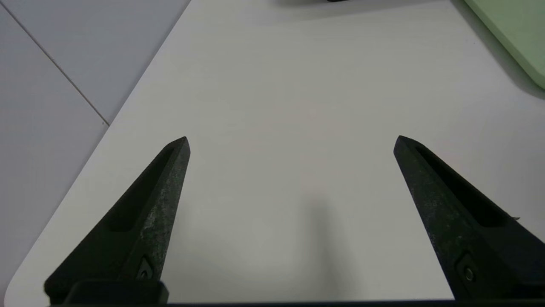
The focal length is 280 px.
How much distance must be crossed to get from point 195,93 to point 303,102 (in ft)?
0.448

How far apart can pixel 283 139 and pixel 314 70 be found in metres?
0.108

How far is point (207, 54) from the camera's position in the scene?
38.7cm

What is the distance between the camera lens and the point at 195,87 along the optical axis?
0.343m

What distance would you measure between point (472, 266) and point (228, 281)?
0.507ft

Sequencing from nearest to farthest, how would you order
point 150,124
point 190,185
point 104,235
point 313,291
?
point 104,235
point 313,291
point 190,185
point 150,124

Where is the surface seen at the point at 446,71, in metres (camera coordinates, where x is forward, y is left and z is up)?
(0.278, -0.181, 0.081)

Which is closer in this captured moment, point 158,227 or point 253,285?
point 158,227

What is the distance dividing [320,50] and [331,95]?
0.088 m

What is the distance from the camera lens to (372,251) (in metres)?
0.184

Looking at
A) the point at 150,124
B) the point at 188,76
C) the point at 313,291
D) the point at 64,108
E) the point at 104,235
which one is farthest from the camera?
the point at 188,76

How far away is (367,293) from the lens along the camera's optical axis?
169 mm

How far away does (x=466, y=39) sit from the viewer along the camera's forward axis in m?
0.305

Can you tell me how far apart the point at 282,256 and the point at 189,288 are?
0.069m

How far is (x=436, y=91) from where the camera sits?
0.264m

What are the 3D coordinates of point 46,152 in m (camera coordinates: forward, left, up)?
(0.254, 0.209, -0.001)

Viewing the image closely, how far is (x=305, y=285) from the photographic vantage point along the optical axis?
0.587 feet

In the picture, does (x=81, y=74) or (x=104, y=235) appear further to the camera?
(x=81, y=74)

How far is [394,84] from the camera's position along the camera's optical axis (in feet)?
0.920

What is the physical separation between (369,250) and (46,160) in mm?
291

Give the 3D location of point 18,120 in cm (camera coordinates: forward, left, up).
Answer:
(23.1, 21.3, 2.6)

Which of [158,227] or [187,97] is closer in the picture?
[158,227]

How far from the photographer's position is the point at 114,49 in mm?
336
